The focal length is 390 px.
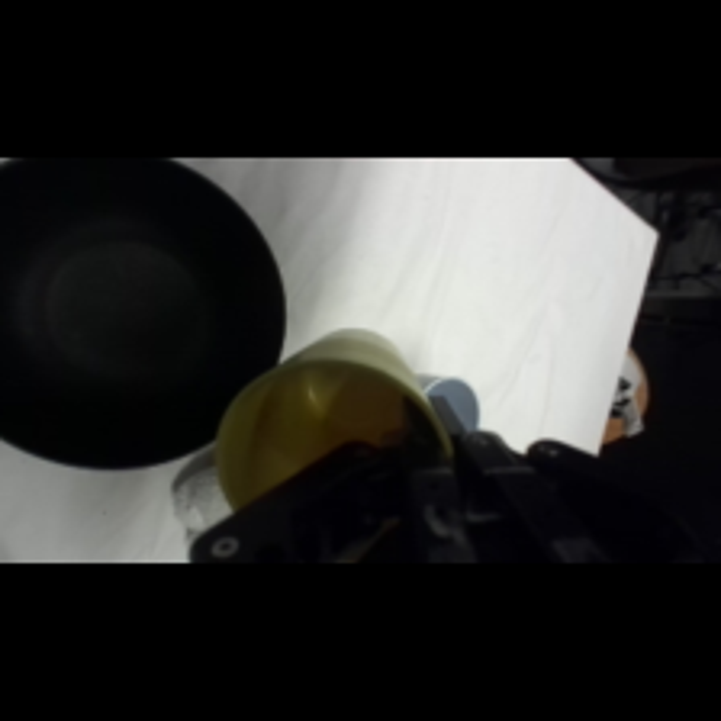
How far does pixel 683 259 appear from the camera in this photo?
5.559ft

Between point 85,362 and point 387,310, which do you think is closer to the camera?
point 85,362

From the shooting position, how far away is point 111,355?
0.26 metres

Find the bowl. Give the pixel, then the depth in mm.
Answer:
(114, 313), 255 mm

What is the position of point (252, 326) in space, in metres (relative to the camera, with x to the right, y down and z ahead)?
(-0.075, -0.027, 0.268)

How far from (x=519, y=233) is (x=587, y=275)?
0.494 feet

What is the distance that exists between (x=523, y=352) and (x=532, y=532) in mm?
438

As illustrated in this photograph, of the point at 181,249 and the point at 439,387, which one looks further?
the point at 439,387

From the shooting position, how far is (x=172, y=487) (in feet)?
0.95

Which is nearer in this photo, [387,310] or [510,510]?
[510,510]

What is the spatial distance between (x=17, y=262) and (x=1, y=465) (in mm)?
123

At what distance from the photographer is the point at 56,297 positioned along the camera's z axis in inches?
9.37

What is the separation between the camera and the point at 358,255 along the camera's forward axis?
1.135 ft

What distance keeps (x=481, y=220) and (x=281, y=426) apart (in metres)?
0.34

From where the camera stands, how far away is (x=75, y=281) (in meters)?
0.24

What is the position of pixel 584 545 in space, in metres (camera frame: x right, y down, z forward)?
(0.042, 0.034, 0.073)

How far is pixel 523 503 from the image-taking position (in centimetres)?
8.4

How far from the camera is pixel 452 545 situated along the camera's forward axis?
7.3cm

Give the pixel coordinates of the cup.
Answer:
(323, 423)
